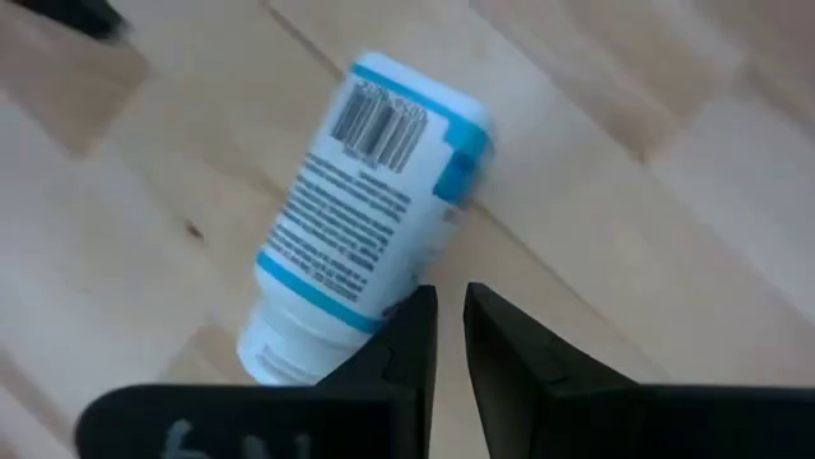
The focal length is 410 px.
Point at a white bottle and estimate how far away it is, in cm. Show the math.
Location: (363, 209)
Opposite edges: (286, 200), (424, 269)
Apparent size = sqrt((424 - 286)^2 + (269 - 200)^2) = 154 px
True size ≈ 3.6 cm
Depth = focal length * true size / apparent size = 410 * 3.6 / 154 = 9.6 cm
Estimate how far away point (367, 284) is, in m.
0.093
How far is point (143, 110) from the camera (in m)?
0.146
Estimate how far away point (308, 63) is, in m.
0.139
